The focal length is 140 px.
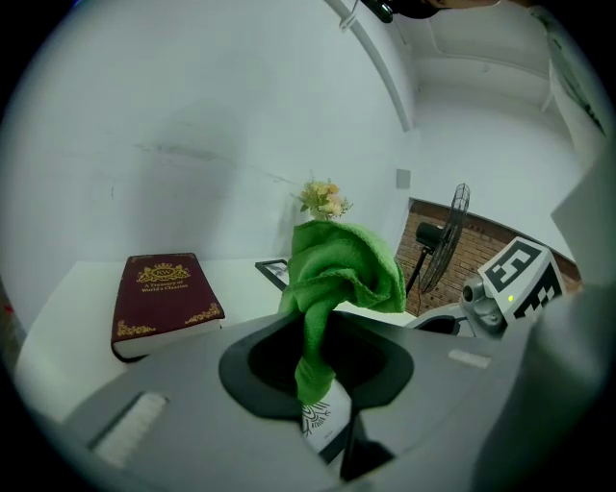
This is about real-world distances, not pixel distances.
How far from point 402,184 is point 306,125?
52.58 inches

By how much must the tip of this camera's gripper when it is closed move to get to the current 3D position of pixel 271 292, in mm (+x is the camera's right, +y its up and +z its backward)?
(-98, -65, -222)

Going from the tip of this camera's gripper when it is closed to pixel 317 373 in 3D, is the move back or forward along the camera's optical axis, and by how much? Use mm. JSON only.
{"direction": "back", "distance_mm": 26}

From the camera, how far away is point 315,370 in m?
0.084

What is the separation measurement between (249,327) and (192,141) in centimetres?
42.2

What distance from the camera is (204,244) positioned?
355mm

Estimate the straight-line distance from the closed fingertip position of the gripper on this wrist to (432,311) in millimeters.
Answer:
163

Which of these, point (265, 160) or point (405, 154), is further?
point (405, 154)

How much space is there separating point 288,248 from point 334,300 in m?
0.508

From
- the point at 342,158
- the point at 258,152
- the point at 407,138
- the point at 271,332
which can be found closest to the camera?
the point at 271,332

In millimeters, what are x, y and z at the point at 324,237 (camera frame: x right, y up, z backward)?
(11, 4, -101)

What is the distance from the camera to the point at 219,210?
1.184ft

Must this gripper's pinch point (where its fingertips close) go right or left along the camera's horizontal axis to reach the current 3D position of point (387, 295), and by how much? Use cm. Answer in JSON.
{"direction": "right", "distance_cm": 4.0}

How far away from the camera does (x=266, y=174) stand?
0.419 meters

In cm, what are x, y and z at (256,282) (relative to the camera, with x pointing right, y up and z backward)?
(-13.6, -9.9, -35.2)

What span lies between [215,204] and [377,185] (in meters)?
1.085

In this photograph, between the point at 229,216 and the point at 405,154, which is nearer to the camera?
the point at 229,216

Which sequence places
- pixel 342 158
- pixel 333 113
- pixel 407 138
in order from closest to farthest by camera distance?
1. pixel 333 113
2. pixel 342 158
3. pixel 407 138

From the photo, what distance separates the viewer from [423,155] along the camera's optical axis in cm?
118.0

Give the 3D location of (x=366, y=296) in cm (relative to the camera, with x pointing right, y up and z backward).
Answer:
(3.5, -3.3, -8.5)

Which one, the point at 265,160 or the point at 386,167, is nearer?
the point at 265,160

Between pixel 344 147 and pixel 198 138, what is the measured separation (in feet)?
1.995

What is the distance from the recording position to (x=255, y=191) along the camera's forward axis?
1.366 ft

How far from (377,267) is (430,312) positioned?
0.507ft

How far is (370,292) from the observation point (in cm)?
8.2

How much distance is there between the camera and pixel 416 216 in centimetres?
141.4

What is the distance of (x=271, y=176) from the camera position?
0.436 metres
